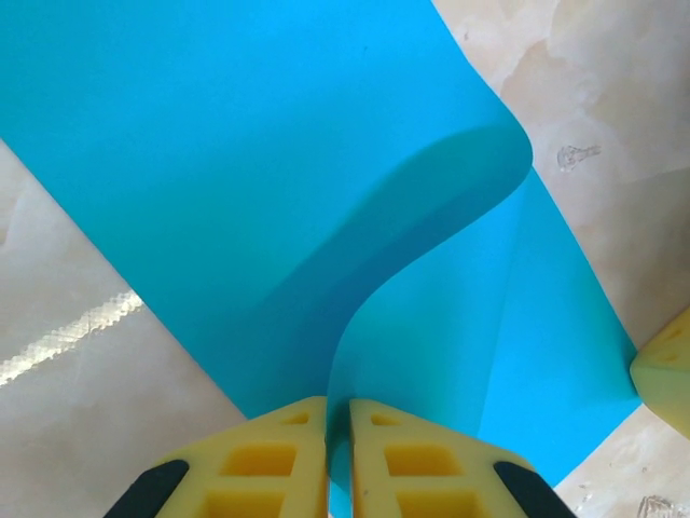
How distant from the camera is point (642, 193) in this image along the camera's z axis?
0.12 metres

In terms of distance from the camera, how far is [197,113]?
91mm

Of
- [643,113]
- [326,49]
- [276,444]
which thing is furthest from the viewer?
[643,113]

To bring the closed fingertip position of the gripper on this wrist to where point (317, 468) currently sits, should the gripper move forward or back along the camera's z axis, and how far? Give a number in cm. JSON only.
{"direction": "back", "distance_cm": 3.1}

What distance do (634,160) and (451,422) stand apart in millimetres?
89

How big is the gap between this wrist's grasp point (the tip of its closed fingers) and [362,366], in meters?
0.01

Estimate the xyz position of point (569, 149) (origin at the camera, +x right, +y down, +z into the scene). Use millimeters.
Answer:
(63, -31, 114)

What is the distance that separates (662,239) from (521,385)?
61mm

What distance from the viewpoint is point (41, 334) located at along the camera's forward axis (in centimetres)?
8.9

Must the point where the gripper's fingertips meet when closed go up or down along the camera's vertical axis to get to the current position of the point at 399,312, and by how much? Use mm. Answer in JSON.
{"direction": "up", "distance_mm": 22}

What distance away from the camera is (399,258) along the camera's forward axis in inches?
4.10

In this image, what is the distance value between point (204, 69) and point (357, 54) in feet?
0.11

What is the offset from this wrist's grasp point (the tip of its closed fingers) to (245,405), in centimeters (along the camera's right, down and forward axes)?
(-2.2, -0.1, 0.5)

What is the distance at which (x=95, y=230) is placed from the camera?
0.291ft

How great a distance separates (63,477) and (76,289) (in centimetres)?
4.2

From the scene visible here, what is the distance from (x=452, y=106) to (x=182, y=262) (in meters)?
0.07

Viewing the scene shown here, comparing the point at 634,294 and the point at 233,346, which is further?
the point at 634,294

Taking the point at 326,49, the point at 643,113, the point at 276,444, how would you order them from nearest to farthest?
1. the point at 276,444
2. the point at 326,49
3. the point at 643,113

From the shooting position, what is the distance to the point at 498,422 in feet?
0.38

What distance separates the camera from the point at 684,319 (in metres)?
0.12

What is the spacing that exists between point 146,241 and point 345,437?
6.0 cm

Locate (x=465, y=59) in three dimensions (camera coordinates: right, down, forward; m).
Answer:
(0.031, -0.050, 0.104)

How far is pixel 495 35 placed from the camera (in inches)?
4.16

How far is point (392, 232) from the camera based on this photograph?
0.10m

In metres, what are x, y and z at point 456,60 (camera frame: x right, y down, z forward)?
(0.029, -0.049, 0.103)

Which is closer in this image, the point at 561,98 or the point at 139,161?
the point at 139,161
